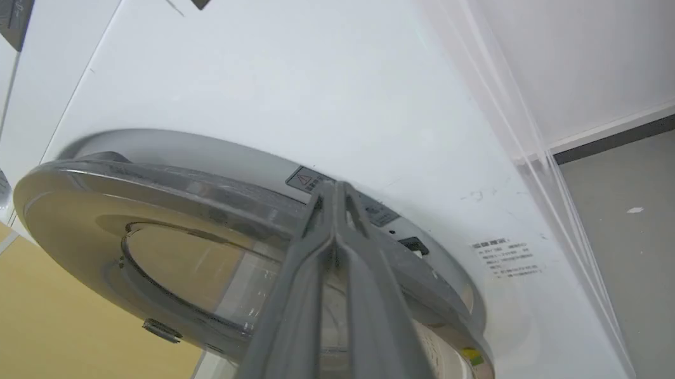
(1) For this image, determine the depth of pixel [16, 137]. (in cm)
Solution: Around 25.7 centimeters.
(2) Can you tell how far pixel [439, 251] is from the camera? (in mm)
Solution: I'd estimate 215 millimeters.
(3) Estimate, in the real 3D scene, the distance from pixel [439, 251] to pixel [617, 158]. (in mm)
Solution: About 712 millimeters.
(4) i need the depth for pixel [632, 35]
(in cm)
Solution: It's about 51.9 centimeters away.
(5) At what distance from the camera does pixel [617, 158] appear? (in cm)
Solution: Estimated at 67.1 centimeters.
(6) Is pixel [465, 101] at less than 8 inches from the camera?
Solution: Yep.
